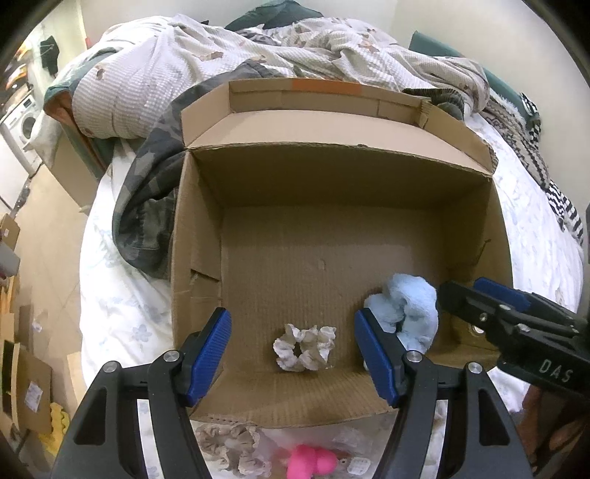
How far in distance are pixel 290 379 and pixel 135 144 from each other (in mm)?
471

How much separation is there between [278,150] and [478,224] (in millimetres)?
219

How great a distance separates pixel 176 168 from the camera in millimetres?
227

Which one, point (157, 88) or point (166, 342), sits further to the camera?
point (157, 88)

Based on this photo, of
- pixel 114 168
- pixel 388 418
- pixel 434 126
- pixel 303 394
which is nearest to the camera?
pixel 303 394

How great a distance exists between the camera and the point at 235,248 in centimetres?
23.0

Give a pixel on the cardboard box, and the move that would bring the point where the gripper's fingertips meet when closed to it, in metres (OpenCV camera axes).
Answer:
(192, 236), offset (-0.070, -0.045, 0.018)

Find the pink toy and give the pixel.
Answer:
(312, 464)

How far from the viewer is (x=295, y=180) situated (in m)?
0.190

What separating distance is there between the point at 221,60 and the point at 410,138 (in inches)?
14.81

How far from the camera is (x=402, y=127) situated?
0.238 metres

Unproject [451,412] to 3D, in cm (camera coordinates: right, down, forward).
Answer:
(6.3, 6.4, 5.6)

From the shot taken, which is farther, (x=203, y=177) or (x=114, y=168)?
(x=114, y=168)

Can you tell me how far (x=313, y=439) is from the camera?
0.546 feet

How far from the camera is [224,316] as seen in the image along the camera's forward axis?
111 millimetres

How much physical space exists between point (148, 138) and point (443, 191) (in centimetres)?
35.0

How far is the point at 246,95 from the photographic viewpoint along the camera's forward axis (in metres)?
0.252

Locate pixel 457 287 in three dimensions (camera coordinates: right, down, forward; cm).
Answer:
(9.9, 2.2, 11.0)

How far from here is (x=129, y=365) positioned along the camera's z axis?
0.586 feet
